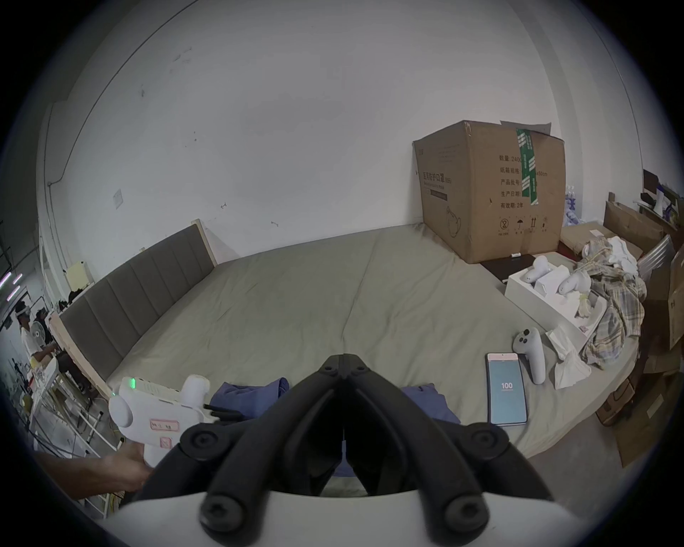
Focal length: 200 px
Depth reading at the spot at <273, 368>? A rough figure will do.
Roughly 17 inches from the viewpoint.
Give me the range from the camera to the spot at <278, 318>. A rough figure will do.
It's 24 inches away.
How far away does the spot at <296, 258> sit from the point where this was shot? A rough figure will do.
Its depth is about 41 inches.
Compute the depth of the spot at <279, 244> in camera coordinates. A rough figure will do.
Estimated at 51 inches.
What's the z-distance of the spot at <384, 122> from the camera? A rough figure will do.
I'd estimate 36 inches.
